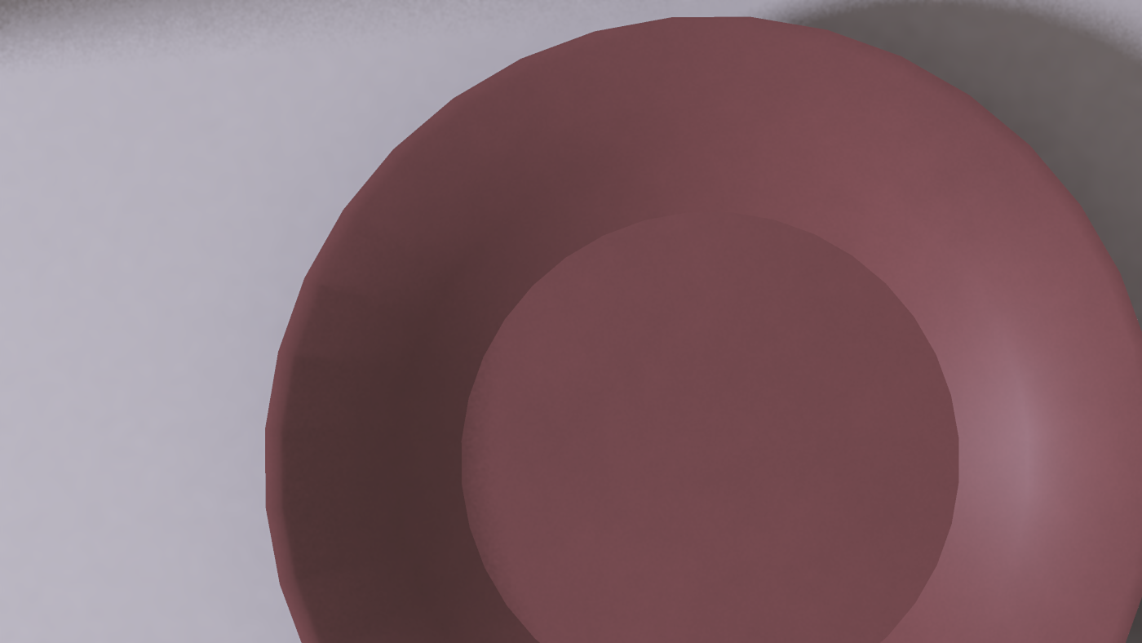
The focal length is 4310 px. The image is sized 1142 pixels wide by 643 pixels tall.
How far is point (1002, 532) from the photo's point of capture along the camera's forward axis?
0.890 metres

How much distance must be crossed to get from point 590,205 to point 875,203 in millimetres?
59

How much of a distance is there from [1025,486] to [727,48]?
110 millimetres

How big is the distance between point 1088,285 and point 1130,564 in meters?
0.057

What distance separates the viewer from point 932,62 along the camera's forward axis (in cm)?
89.7

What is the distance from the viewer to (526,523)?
89.5 cm

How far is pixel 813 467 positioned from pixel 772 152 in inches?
2.61

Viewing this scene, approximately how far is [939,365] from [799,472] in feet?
0.120

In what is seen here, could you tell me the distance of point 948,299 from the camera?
2.922 ft

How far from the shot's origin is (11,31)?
0.897 metres

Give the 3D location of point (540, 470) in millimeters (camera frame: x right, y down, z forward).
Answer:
(-6, 31, 895)

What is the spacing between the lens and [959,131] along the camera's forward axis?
0.877m

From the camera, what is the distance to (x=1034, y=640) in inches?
34.77

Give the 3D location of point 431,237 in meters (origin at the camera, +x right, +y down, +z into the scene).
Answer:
(-0.028, -0.017, 0.883)

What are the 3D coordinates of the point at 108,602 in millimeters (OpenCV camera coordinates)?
(-97, 59, 899)

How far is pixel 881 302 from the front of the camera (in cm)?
89.4

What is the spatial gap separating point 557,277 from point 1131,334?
0.119 m

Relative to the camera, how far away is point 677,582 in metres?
0.895
